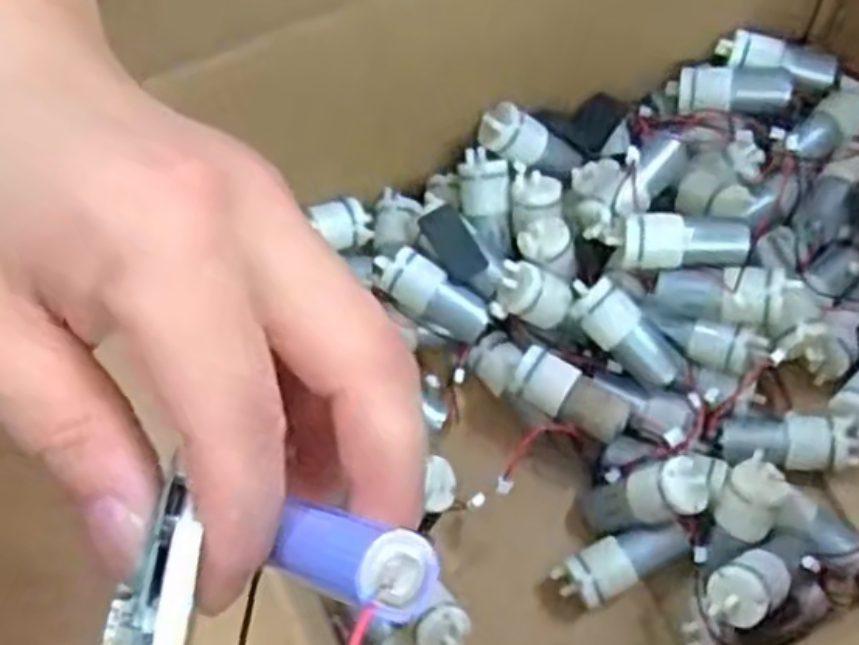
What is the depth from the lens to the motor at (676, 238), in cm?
48.1
